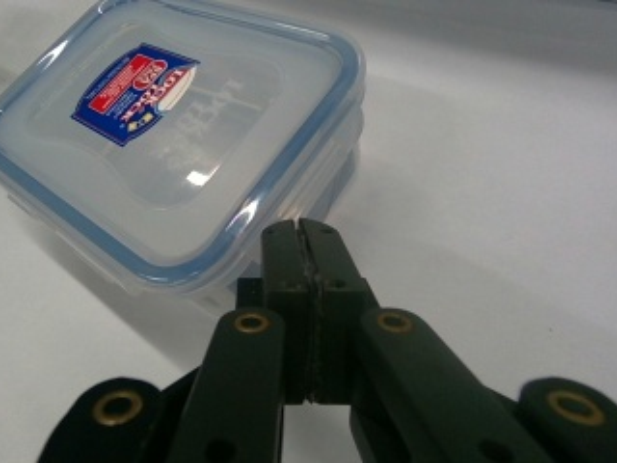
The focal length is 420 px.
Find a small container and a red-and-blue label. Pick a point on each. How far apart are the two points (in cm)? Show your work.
Small container: pixel (166, 139), depth ≈ 12.4 cm
Red-and-blue label: pixel (137, 89), depth ≈ 13.6 cm
Offset in the image plane ≈ 2.3 cm
Depth offset = 13.6 - 12.4 = 1.2 cm
Straight-line distance = √(offset in the image plane² + depth offset²) = √(2.3² + 1.2²) = 2.6 cm
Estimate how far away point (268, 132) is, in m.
0.116
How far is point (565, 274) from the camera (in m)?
0.124
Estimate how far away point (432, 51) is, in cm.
17.7
